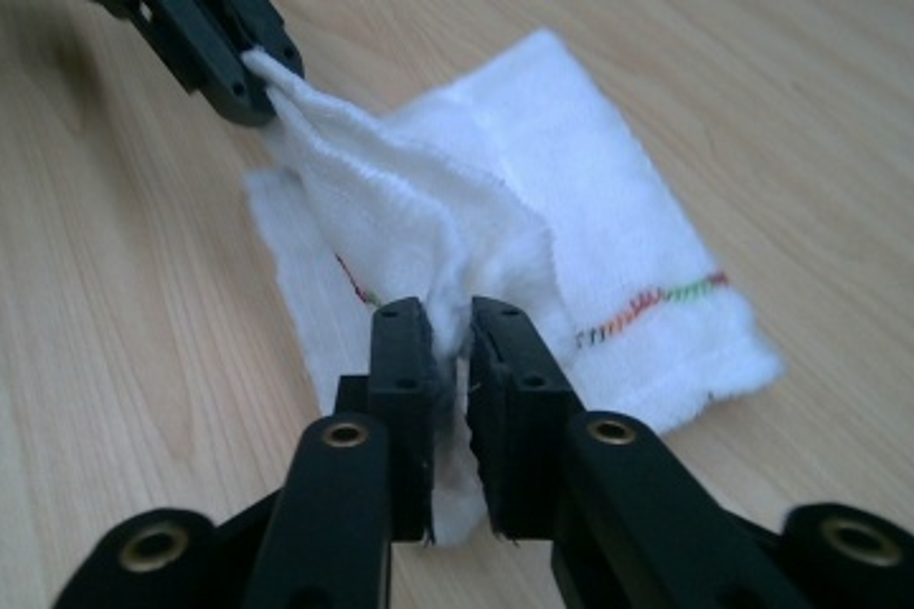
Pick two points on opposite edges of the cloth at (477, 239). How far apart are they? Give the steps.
Physical size ≈ 12.7 cm
Edges: (275, 254), (690, 224)
Size in pixels = √((690 − 275)² + (254 − 224)²) = 416 px
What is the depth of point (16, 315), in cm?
17.0
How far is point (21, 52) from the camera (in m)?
0.239
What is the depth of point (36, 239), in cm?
18.5
